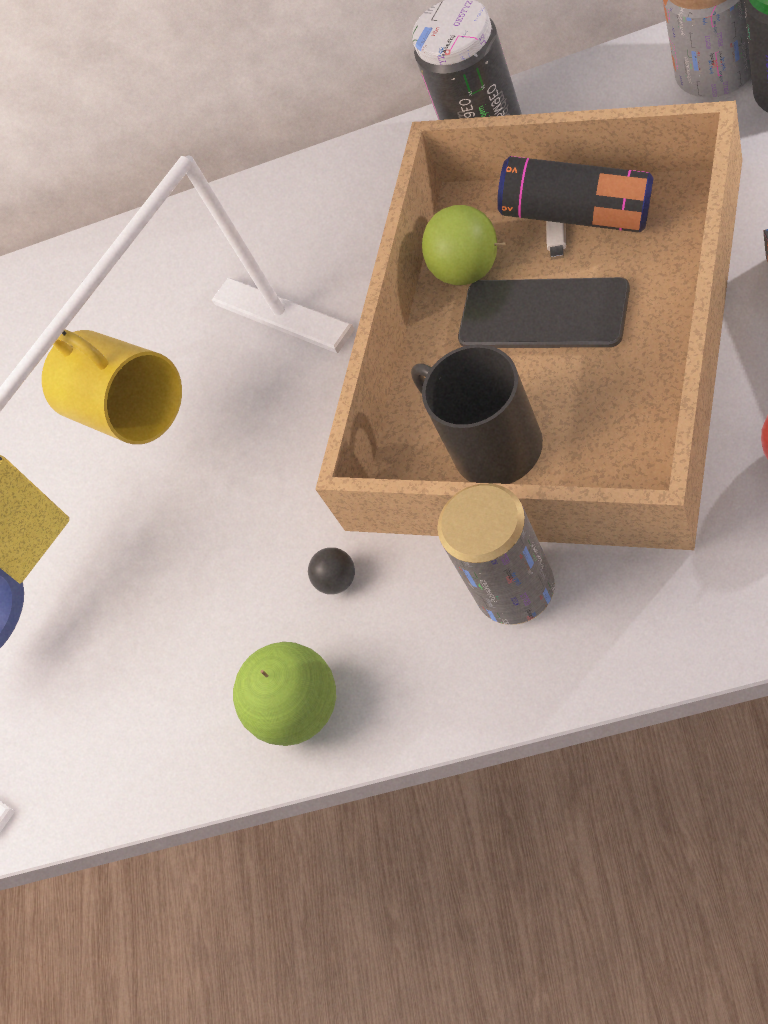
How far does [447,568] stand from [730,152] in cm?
43.2

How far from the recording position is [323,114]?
1.44 m

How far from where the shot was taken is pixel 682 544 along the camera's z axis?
1041mm

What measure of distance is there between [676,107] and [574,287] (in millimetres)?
179

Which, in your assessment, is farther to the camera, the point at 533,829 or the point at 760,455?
the point at 533,829

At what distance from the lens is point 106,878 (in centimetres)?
186.3

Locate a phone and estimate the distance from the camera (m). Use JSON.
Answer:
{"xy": [545, 313], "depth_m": 1.187}

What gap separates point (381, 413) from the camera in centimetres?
119.0

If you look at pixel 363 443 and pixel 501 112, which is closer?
pixel 363 443

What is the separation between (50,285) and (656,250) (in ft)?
2.11

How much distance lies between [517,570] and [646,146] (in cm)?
45.8

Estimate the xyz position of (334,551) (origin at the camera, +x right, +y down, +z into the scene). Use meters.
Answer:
(-0.041, 0.033, 1.106)

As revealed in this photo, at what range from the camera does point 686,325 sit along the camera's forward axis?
114.5cm

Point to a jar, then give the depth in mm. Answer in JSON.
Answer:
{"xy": [463, 62], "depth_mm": 1194}

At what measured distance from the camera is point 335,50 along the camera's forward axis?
136.6 centimetres

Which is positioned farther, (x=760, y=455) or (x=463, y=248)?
(x=463, y=248)

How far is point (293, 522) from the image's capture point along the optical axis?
3.860 ft

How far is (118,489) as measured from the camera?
125.6 centimetres

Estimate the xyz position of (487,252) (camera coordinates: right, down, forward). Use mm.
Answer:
(93, -234, 1196)
